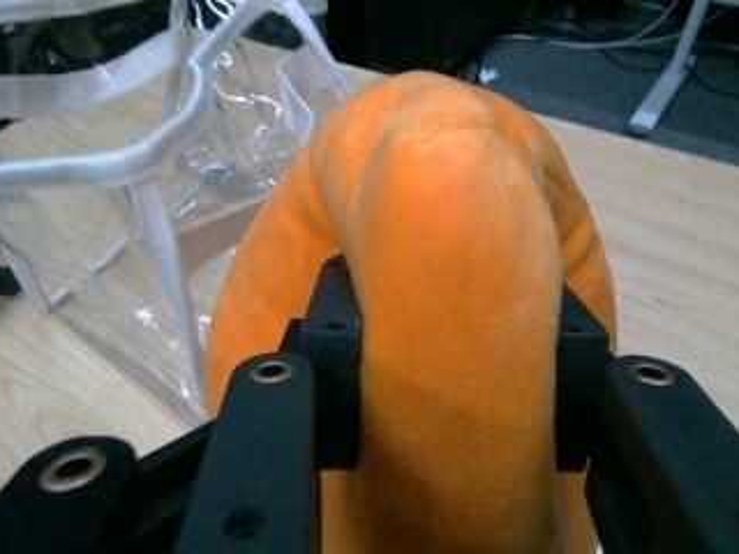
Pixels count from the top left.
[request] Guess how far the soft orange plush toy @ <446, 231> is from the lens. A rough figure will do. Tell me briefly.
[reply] About 0.07 meters.
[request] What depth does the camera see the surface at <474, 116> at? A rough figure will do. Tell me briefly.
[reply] Estimated at 0.08 meters.
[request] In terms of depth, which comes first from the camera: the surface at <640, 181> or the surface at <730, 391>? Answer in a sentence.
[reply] The surface at <730, 391> is in front.
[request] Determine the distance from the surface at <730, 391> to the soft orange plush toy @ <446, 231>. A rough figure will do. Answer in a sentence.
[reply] It comes to 0.31 meters.
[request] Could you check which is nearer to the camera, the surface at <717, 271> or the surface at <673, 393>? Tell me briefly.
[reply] The surface at <673, 393>.
